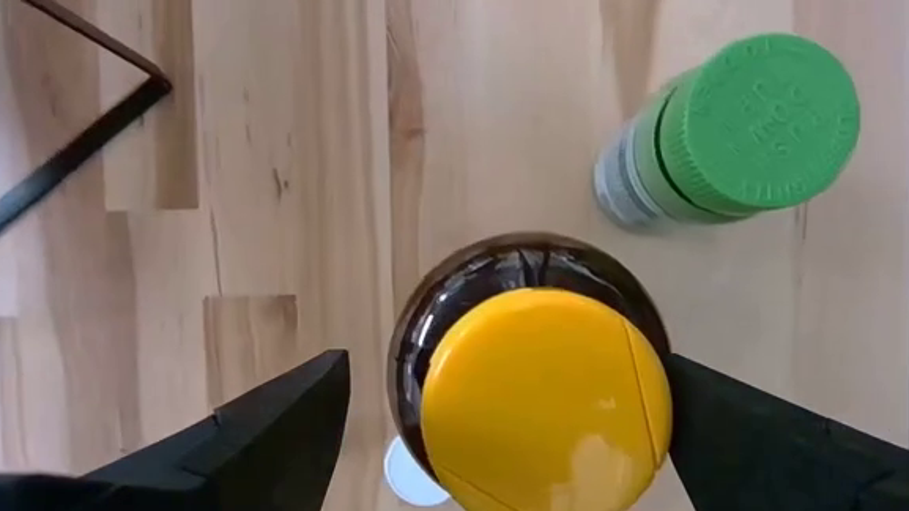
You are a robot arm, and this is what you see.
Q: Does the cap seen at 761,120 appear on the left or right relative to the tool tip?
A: Right
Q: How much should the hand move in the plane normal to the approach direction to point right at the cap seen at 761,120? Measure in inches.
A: 2.6 inches to the right / 2.0 inches up
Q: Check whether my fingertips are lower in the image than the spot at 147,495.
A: No
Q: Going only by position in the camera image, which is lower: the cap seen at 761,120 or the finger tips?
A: The finger tips
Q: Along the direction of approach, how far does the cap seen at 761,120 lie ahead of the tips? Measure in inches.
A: 1.6 inches
